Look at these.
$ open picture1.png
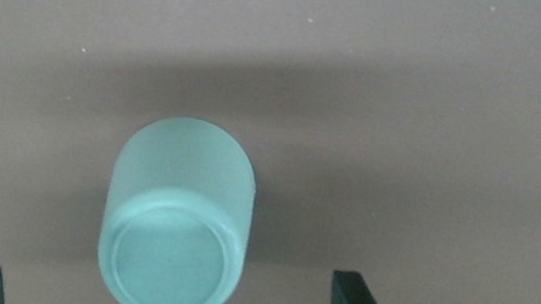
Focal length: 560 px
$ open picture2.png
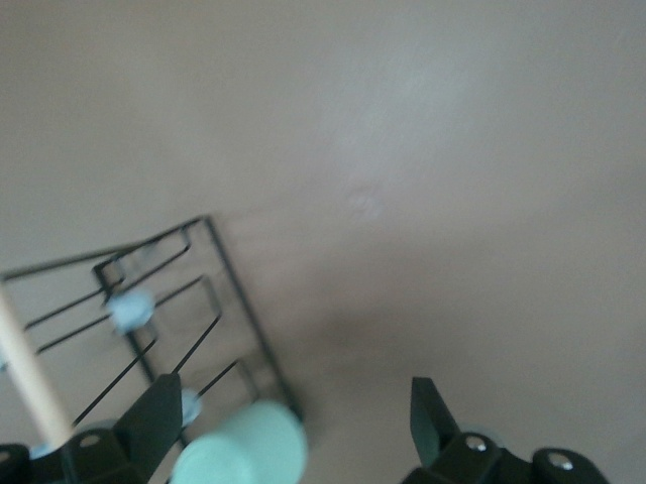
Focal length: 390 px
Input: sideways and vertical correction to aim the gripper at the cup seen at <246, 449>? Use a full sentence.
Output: To center the cup seen at <246, 449> on the tool axis, the gripper moves 0.045 m to the left and 0.103 m down.
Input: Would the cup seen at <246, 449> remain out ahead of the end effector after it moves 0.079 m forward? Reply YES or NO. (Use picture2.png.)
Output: YES
